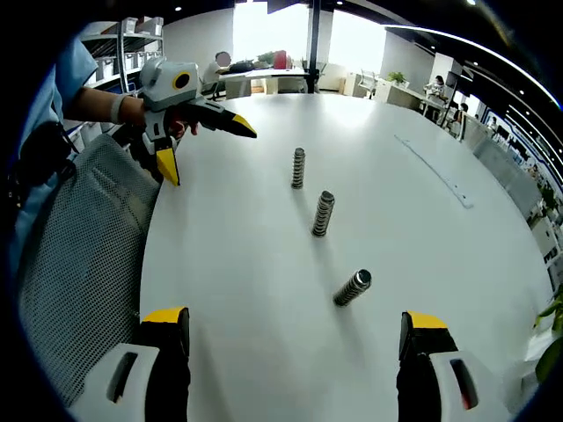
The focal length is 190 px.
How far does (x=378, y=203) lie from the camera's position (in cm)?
24.8

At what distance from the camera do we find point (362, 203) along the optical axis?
0.807ft

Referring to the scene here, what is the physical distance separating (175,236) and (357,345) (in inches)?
9.14

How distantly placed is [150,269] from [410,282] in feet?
0.98

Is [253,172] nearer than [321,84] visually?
Yes

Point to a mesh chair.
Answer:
(80, 245)

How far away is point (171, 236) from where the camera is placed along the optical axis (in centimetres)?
19.9

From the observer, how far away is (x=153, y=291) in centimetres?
15.4

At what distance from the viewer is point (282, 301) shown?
0.532ft

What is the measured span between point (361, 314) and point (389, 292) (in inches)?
1.60

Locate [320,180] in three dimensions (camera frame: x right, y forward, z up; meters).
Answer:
(0.047, 0.273, 0.065)

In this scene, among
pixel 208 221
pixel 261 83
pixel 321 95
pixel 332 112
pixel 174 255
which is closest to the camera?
pixel 174 255

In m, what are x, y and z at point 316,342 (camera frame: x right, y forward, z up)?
(0.023, 0.138, -0.103)

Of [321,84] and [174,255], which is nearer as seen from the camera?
[174,255]

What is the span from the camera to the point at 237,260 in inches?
7.33

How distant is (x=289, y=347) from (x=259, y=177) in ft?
0.75

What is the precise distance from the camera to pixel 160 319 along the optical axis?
0.07 meters

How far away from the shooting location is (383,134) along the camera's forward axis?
0.43 metres
